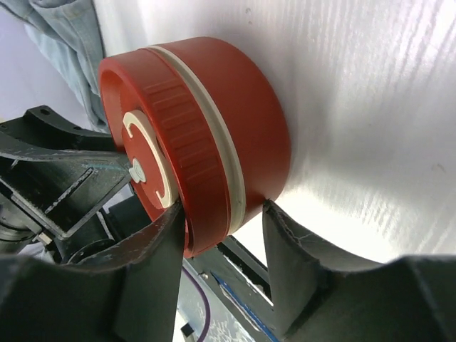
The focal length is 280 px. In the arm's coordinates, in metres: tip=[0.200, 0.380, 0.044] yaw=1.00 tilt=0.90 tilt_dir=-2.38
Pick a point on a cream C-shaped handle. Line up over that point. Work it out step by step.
Cream C-shaped handle: at (135, 117)
Going straight down, the gripper lands at: (272, 174)
Offset right in the picture ≈ -0.041 m
Offset up in the picture ≈ 0.043 m
Picture right, in the arm's axes = (cos(yaw), sin(yaw)) = (cos(1.00), sin(1.00)) = (0.540, 0.841)
Picture up, in the arm's axes = (-sin(yaw), cos(yaw)) = (-0.841, 0.540)
Move = offset right × picture right + offset up × picture up = -0.041 × (0.540, 0.841) + 0.043 × (-0.841, 0.540) = (-0.058, -0.011) m
Goal = tip + move = (0.200, 0.380) + (-0.058, -0.011) = (0.142, 0.369) m
Distance to move = √((-0.058)² + (-0.011)²) = 0.059 m
Lined up before moving (within 0.02 m)? 0.059 ≥ 0.02, so no
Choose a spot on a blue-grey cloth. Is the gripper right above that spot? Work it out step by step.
Blue-grey cloth: at (62, 26)
Going straight down, the gripper lands at: (272, 174)
Offset right in the picture ≈ -0.283 m
Offset up in the picture ≈ 0.036 m
Picture right, in the arm's axes = (cos(yaw), sin(yaw)) = (cos(1.00), sin(1.00)) = (0.540, 0.841)
Picture up, in the arm's axes = (-sin(yaw), cos(yaw)) = (-0.841, 0.540)
Move = offset right × picture right + offset up × picture up = -0.283 × (0.540, 0.841) + 0.036 × (-0.841, 0.540) = (-0.183, -0.219) m
Goal = tip + move = (0.200, 0.380) + (-0.183, -0.219) = (0.017, 0.161) m
Distance to move = √((-0.183)² + (-0.219)²) = 0.285 m
Lined up (within 0.02 m)? 0.285 ≥ 0.02, so no
